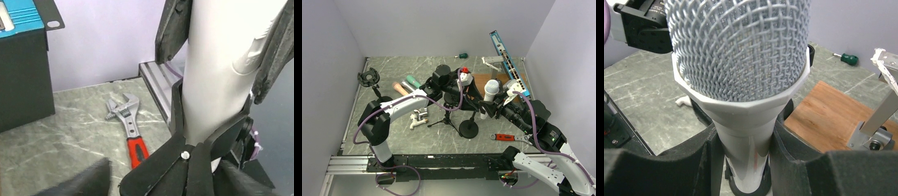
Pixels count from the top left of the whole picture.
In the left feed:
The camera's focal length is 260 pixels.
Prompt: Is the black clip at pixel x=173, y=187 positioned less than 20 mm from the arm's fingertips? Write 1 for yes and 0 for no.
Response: 0

